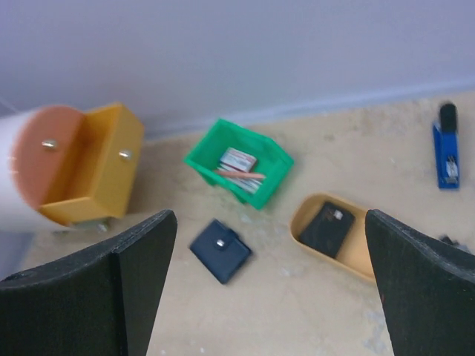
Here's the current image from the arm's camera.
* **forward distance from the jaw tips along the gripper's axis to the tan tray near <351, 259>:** 5.8 in
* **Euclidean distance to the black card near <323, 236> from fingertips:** 15.6 in
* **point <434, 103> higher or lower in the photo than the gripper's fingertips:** higher
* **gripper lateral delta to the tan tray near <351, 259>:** right by 5.0 in
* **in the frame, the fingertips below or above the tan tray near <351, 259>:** above
